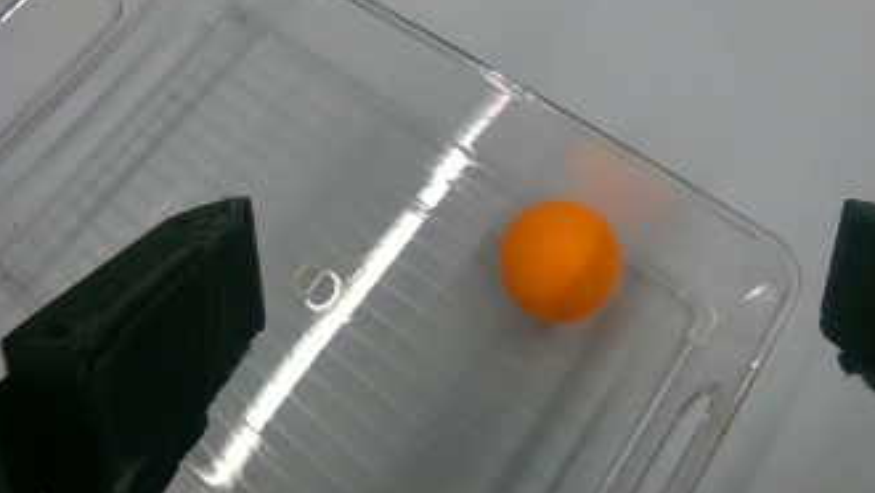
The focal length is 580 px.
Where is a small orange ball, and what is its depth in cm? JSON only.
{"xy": [558, 253], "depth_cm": 17.4}
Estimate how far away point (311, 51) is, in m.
0.260
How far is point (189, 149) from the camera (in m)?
0.248
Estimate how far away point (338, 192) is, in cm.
23.4
